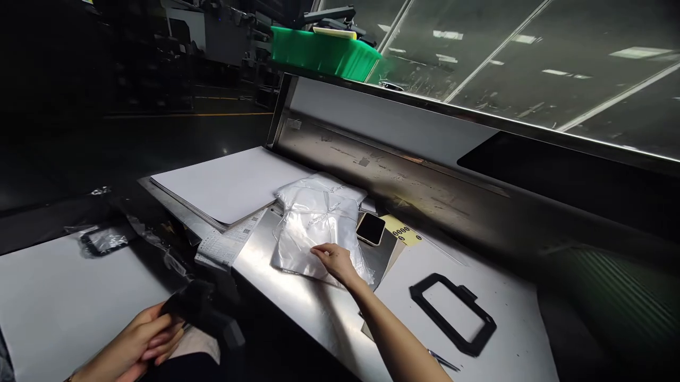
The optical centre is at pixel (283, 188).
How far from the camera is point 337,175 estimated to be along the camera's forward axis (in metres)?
0.72

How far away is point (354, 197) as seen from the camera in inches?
23.10

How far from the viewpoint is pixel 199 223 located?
0.42m

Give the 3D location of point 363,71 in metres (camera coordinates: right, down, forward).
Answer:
(0.205, -0.398, 0.431)

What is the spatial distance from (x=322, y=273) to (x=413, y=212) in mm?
477

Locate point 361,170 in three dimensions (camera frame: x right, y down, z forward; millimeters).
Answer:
(297, -84, 647)

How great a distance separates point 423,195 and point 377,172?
0.18m

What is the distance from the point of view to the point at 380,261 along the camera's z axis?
0.44 metres

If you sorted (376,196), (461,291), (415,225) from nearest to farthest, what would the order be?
(461,291)
(415,225)
(376,196)

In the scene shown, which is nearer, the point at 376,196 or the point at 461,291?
the point at 461,291

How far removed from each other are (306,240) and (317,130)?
53.6 cm

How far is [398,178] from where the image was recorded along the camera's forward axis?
586mm

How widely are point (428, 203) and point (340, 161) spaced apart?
358mm

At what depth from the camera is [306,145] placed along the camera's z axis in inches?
28.36

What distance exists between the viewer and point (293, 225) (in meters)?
0.44

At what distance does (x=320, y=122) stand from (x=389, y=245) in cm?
60.2

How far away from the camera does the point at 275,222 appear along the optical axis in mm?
472

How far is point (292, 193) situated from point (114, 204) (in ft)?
2.07

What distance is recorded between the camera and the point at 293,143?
74.8 cm

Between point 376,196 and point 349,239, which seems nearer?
point 349,239

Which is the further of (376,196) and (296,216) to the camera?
(376,196)

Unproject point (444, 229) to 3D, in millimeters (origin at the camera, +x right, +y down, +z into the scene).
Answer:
(558, 196, 582)

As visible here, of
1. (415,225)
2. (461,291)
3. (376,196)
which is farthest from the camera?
(376,196)
